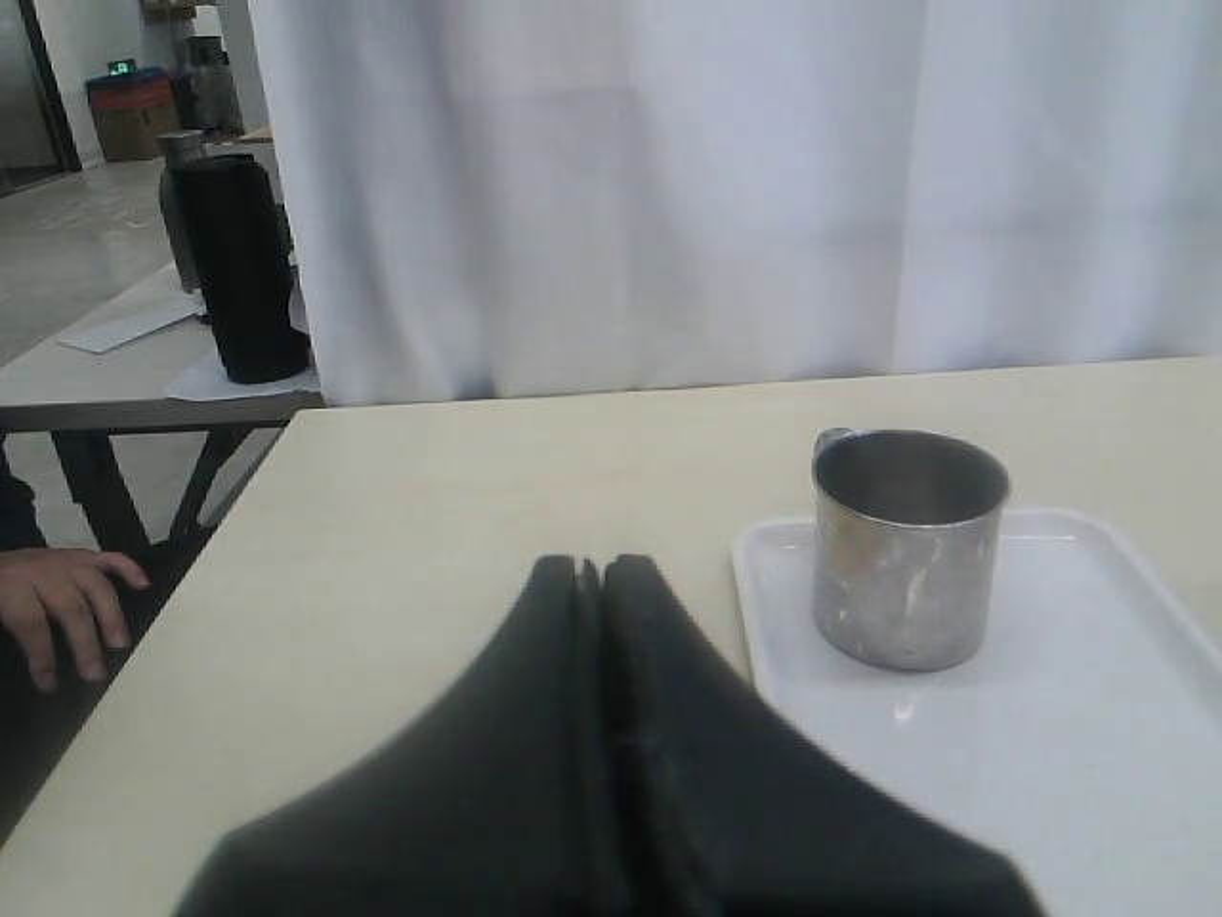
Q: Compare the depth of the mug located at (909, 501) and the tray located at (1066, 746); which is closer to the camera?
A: The tray
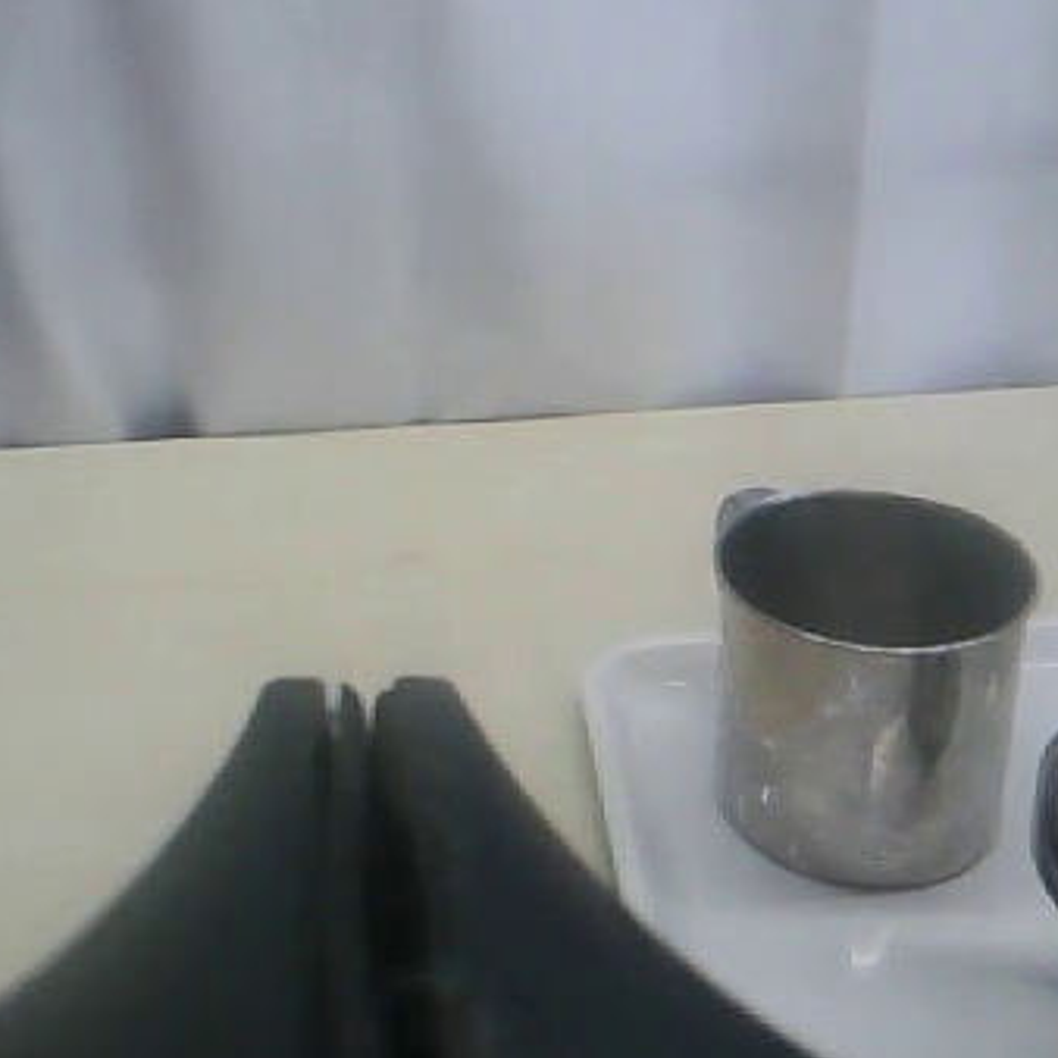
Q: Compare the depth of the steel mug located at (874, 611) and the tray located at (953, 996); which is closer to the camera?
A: The tray
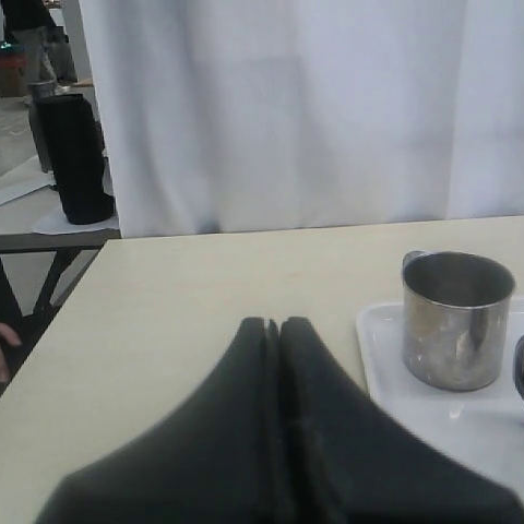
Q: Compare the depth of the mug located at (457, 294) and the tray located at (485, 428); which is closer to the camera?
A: The tray
